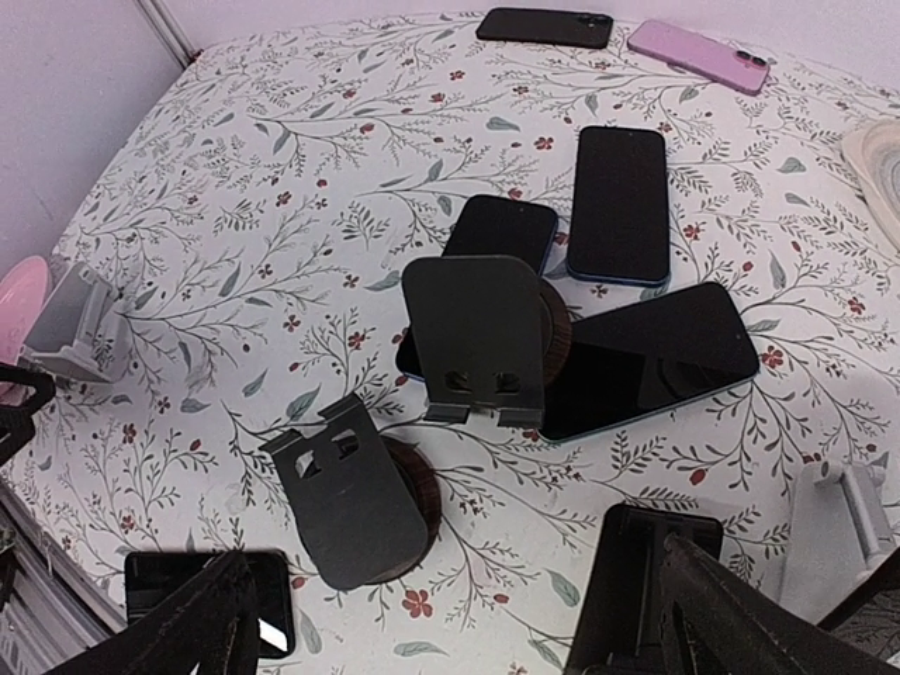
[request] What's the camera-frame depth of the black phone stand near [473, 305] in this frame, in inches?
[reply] Estimated at 9.1 inches.
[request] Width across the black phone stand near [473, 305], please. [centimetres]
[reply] Probably around 6.6 centimetres.
